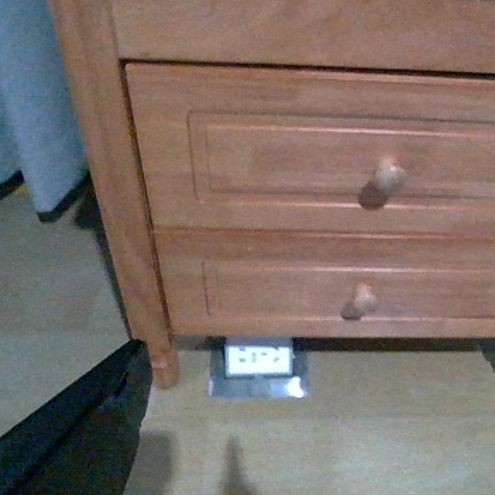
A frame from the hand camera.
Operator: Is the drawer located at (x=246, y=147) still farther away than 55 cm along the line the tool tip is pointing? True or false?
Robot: False.
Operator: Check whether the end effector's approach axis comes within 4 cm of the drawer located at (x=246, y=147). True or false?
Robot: False.
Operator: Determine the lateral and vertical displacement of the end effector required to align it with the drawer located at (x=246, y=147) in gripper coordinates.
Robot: 6.3 cm to the left and 7.1 cm down.
